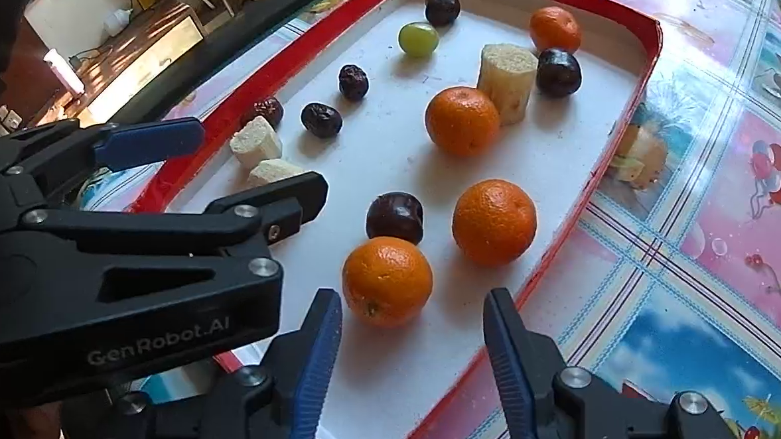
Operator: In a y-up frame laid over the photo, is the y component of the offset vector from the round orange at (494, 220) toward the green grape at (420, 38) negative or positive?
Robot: positive
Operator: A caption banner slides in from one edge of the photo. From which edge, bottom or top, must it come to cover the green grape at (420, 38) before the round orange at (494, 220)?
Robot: top
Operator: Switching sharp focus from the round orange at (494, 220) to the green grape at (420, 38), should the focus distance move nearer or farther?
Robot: farther
